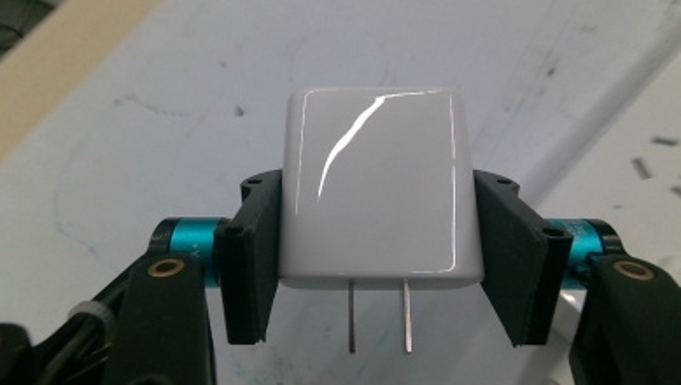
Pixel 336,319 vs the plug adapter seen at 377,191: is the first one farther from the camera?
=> Yes.
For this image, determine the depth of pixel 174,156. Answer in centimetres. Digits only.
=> 17.9
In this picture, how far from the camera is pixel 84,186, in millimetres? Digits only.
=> 179
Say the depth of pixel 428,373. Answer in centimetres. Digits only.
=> 13.1
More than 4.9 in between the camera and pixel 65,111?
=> Yes.
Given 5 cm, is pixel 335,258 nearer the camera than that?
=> No.
